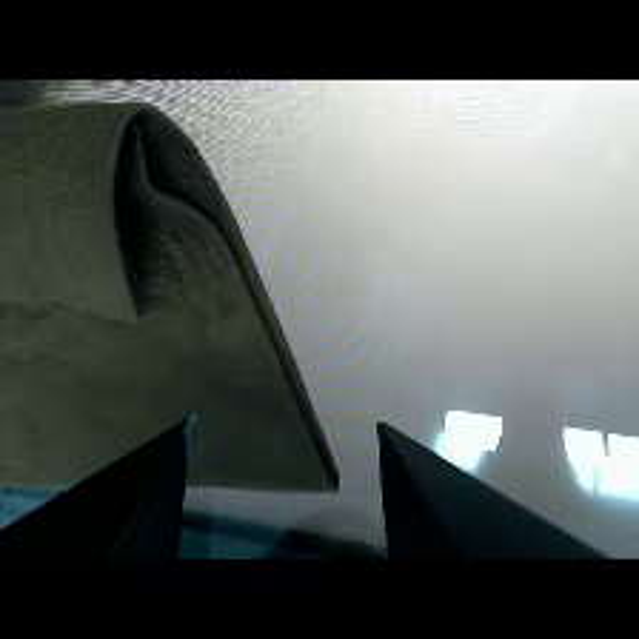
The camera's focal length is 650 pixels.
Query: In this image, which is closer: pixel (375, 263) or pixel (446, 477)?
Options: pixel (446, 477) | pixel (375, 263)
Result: pixel (446, 477)
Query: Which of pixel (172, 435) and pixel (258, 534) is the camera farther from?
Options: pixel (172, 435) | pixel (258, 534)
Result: pixel (258, 534)
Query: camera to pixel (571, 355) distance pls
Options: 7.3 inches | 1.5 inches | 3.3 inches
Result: 7.3 inches
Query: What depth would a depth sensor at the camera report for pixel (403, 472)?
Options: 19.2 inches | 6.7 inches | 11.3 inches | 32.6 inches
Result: 6.7 inches
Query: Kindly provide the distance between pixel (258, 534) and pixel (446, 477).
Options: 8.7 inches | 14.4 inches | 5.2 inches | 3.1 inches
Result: 5.2 inches
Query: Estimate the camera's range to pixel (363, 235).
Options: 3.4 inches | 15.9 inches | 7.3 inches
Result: 7.3 inches
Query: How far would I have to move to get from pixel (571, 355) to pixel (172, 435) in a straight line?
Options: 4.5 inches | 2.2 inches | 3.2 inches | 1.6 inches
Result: 4.5 inches
